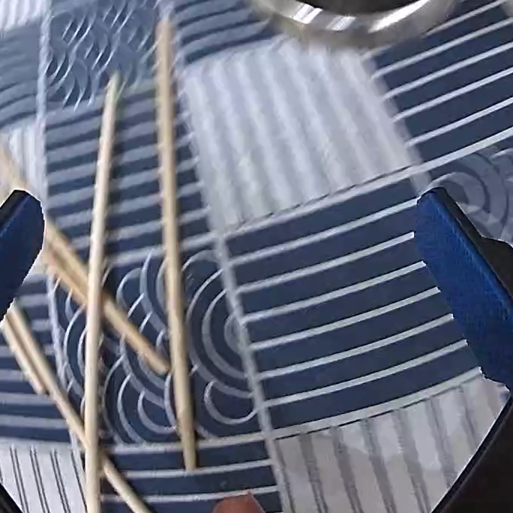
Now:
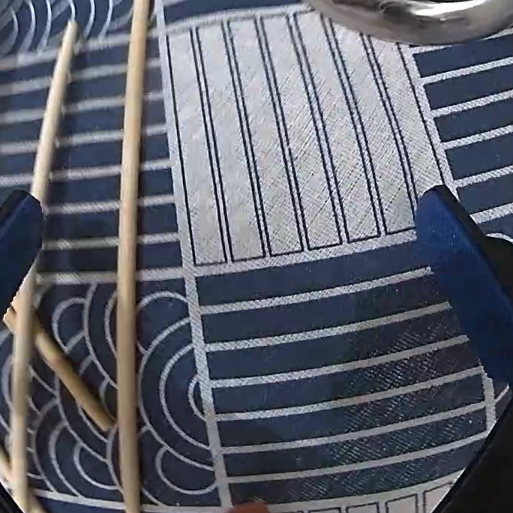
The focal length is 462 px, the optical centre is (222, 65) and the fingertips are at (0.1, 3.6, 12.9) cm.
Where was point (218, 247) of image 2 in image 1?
[238, 213]
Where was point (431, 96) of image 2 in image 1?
[387, 81]
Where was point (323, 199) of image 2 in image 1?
[313, 166]
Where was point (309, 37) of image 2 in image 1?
[291, 57]
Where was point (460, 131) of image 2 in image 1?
[413, 102]
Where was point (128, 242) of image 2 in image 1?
[171, 222]
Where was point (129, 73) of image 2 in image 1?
[160, 106]
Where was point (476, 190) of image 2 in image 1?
[430, 143]
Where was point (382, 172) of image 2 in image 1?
[356, 140]
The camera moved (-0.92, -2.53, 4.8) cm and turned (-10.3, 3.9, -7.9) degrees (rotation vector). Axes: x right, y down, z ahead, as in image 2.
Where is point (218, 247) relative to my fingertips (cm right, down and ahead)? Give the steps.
In image 1: (238, 213)
Lens distortion: small
Without the rotation = (238, 213) rotated by (10.3, -3.9, 7.9) degrees = (192, 124)
Shift in y = 124 - 247 = -123 px
Pixels from centre = 124 - 65 = 59 px
Depth = (focal length * move down - pixels from centre * move ahead) / shift = (462 * (-2.53) - 59 * 4.8) / (-123) = (-1168.86 - 283.2) / (-123) = -1452.06 / (-123) = 11.8 cm
Right of the camera ~ -0.1 cm
Down from the camera ~ 4.9 cm
Offset = (right, down, depth) - fingertips = (-0.1, 4.9, 11.8) - (0.1, 3.6, 12.9) = (-0.2, 1.3, -1.1) cm
Between the fingers? yes
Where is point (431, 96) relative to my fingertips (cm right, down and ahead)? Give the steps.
In image 1: (387, 81)
Lens distortion: too large to triangulate
Estimated depth ~ 12.3 cm
Right of the camera ~ 6.0 cm
Down from the camera ~ 0.9 cm
Offset = (right, down, depth) - fingertips = (6.0, 0.9, 12.3) - (0.1, 3.6, 12.9) = (5.9, -2.7, -0.6) cm
Between the fingers? no
